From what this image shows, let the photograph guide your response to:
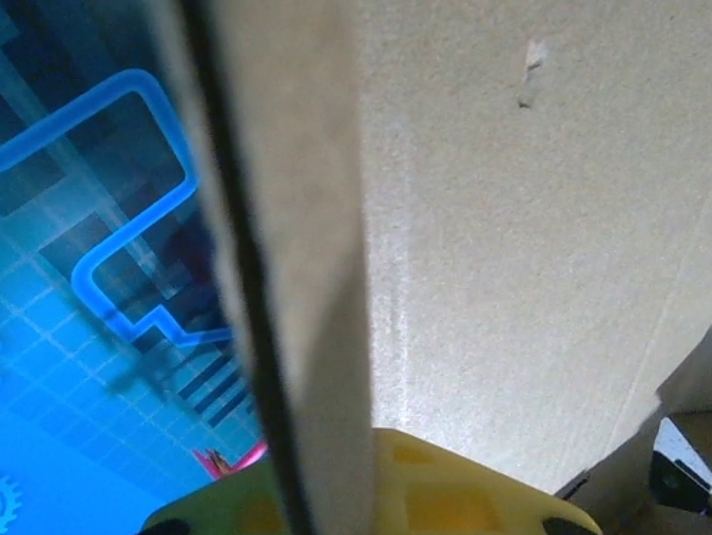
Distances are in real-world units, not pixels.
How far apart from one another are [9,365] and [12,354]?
0.01 m

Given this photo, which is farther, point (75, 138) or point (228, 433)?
point (228, 433)

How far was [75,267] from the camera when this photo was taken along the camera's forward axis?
46.6cm

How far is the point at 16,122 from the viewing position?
375 mm

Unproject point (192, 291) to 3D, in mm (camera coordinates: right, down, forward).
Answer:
(-167, 25, 575)

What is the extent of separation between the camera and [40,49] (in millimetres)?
361

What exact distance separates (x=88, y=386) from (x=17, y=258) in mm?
168

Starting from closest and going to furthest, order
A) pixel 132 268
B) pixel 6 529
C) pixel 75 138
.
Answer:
pixel 75 138, pixel 132 268, pixel 6 529

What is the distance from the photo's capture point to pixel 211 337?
2.077ft

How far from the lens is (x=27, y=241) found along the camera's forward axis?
0.42 meters

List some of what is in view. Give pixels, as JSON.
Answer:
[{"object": "cardboard panel", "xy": [540, 187]}]

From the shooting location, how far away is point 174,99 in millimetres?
446

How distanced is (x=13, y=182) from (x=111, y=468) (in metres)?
0.37

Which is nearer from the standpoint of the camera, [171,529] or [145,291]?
[171,529]

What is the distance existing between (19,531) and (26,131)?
430 millimetres

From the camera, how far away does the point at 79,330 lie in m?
0.50

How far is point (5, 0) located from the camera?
1.095 ft

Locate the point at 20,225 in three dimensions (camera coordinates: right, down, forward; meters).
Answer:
(-0.250, -0.031, 0.415)
